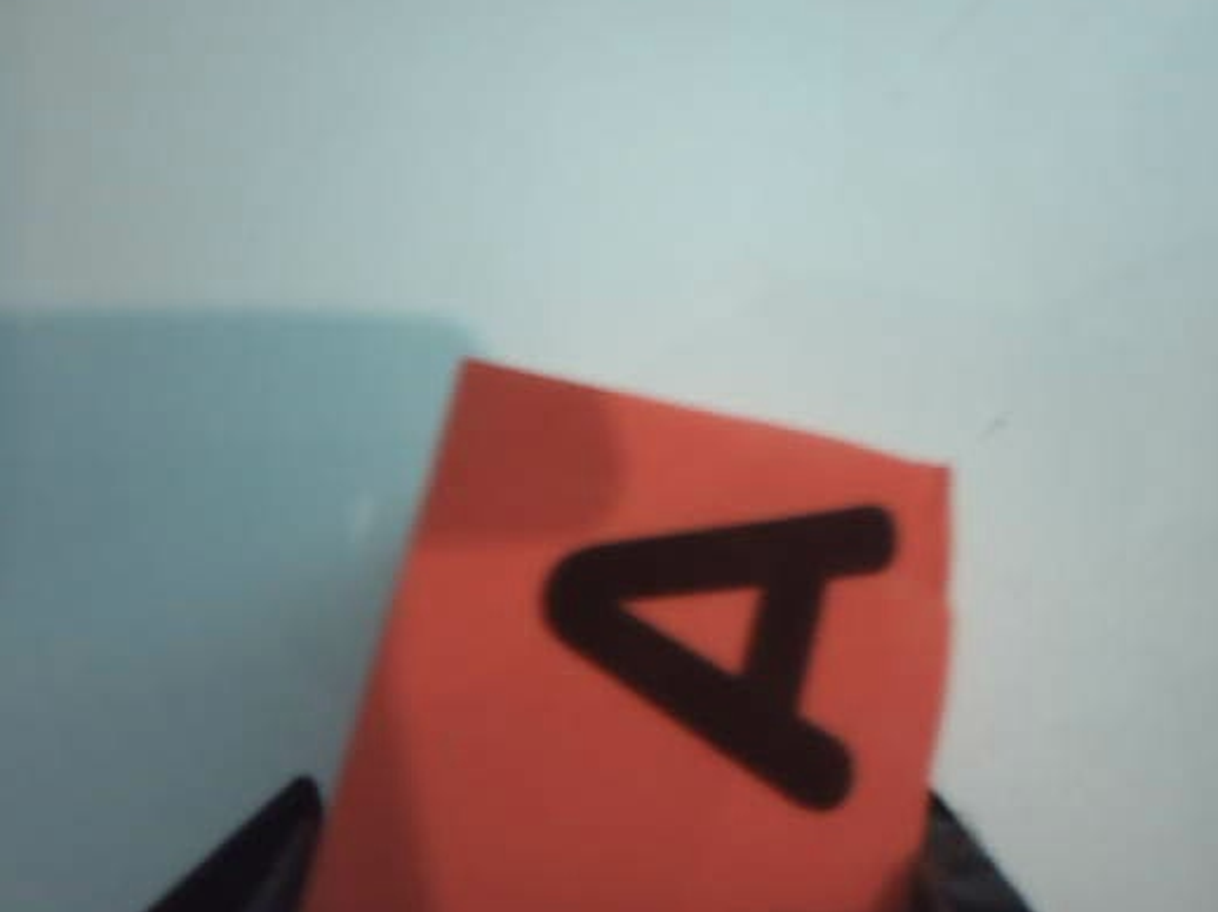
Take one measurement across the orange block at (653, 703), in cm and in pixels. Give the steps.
Real size ≈ 4.8 cm
Opposite edges: (381, 644), (928, 763)
Apparent size = √((928 − 381)² + (763 − 644)²) = 560 px
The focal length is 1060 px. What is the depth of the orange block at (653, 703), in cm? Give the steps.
Distance = focal length × real size ÷ apparent size = 1060 × 4.8 ÷ 560 = 9.1 cm
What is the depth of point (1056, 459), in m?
0.148
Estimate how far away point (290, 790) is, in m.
0.091
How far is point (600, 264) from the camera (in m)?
0.149
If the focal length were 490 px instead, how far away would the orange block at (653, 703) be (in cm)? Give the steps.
Distance = focal length × real size ÷ apparent size = 490 × 4.8 ÷ 560 = 4.2 cm
